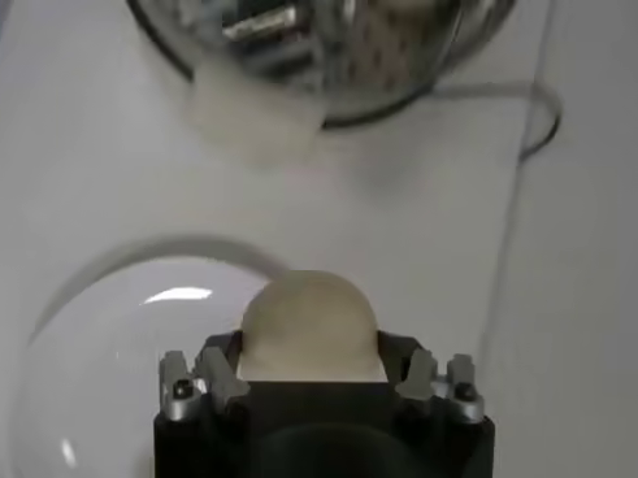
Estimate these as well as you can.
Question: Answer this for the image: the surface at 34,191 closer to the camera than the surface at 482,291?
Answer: yes

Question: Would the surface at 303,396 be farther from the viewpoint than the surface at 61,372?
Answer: no

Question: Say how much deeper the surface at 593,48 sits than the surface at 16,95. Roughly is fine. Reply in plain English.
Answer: Estimated 0.19 m.

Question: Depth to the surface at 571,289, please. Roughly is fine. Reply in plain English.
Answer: Its depth is about 0.58 m.

